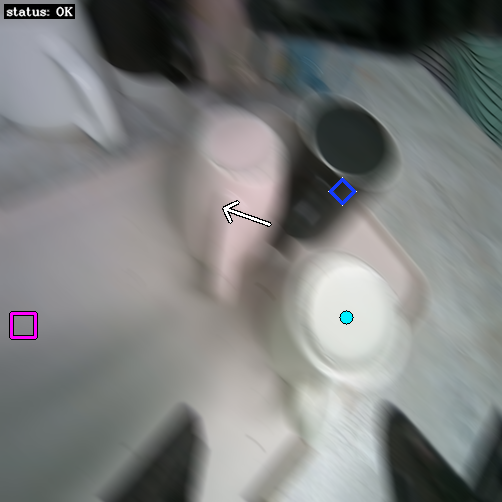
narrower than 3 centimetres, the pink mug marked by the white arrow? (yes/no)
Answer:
no
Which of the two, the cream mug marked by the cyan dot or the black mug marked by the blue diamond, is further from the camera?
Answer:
the black mug
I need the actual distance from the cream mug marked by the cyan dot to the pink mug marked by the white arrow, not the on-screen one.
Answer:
9.9 centimetres
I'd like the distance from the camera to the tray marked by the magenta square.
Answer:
19.0 centimetres
